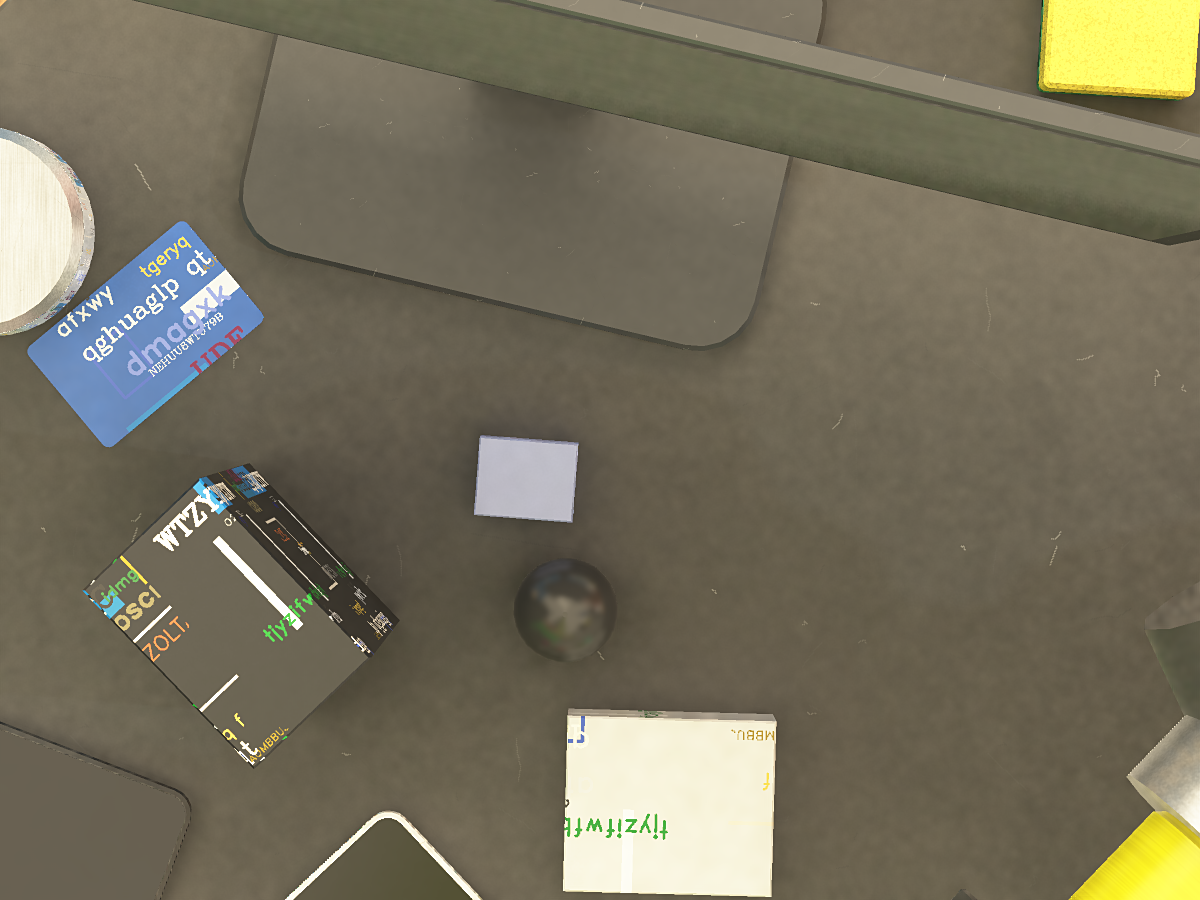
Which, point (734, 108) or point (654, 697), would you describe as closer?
point (734, 108)

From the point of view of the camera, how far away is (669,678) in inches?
50.19

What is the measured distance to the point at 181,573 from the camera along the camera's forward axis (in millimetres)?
1115

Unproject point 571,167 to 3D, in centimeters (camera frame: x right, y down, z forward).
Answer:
(-1.2, -11.6, 125.9)

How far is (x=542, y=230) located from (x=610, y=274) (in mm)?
33

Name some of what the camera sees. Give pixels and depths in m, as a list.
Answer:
- card (145, 334): 1.270 m

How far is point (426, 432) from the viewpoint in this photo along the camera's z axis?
1272 mm

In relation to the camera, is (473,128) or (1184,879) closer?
(1184,879)

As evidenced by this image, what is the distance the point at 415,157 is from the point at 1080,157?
0.407 meters

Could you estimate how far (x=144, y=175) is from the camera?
1.269 meters

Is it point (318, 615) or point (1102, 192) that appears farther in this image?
point (318, 615)

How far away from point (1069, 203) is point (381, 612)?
0.337 meters

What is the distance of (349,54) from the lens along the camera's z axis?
125.7 cm

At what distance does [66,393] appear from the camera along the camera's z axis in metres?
1.271

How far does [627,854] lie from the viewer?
1.250m

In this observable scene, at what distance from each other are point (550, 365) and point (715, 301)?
7.4cm

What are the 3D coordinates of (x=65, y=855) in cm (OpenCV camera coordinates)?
(-22.2, 16.8, 126.9)

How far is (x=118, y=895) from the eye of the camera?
1270 millimetres
